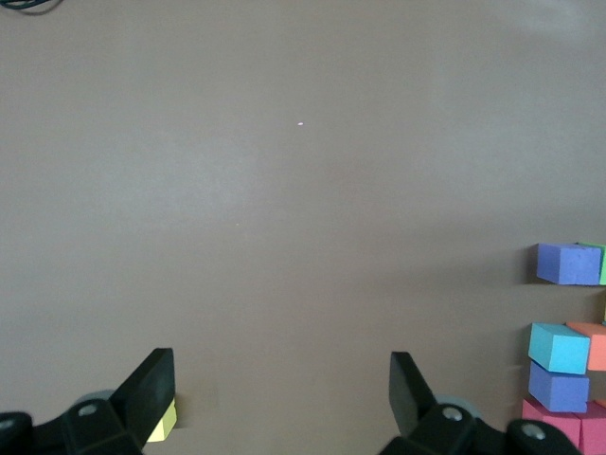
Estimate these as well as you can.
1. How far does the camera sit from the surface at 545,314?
642 mm.
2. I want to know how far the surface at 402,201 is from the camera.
630 mm.
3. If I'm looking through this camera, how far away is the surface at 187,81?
620 mm.
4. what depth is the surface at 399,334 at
650 mm.
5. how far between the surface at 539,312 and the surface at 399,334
250 mm.
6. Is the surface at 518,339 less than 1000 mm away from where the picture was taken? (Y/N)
Y.
